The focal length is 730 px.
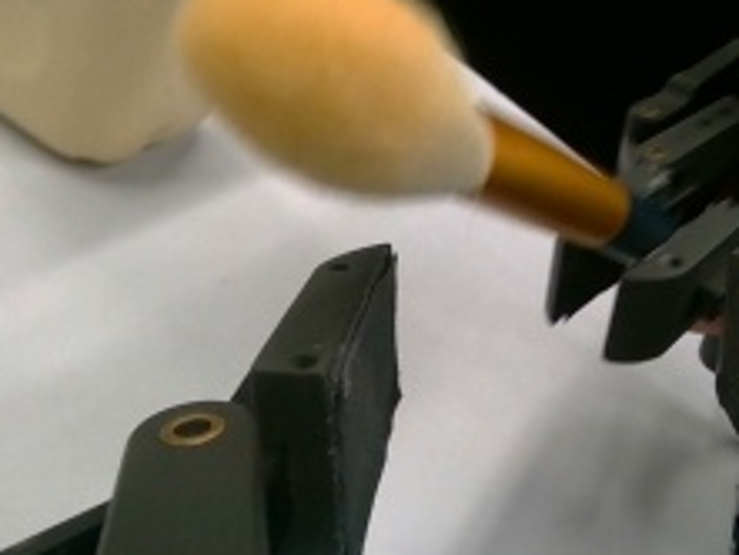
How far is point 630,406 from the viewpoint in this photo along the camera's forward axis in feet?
1.103

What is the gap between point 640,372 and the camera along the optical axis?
0.358 m

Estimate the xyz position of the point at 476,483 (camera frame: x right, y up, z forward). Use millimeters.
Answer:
(40, -77, 267)

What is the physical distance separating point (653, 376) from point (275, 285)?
7.95 inches

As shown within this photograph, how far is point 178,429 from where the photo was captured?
0.242 ft

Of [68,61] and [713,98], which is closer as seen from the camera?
[713,98]

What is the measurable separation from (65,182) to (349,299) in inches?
8.78

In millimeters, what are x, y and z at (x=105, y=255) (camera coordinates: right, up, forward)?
(-89, 7, 267)

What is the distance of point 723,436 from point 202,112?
11.68 inches

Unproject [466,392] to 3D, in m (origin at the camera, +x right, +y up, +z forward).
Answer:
(0.040, -0.048, 0.296)

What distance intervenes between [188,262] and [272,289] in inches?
1.25

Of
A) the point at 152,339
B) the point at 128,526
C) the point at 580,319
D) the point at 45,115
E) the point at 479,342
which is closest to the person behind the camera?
the point at 128,526

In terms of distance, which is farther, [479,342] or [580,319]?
[580,319]

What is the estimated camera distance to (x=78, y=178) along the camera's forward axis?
0.287 metres

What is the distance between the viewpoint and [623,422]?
1.068 ft

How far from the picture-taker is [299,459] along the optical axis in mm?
75

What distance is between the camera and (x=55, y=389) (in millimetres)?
226

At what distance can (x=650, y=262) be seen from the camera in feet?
0.456

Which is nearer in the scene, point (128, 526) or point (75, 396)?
point (128, 526)

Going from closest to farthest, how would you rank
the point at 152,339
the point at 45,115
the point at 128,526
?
1. the point at 128,526
2. the point at 152,339
3. the point at 45,115

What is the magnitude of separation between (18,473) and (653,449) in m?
0.253

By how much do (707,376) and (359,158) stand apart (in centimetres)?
37.7

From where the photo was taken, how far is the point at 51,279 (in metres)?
0.252
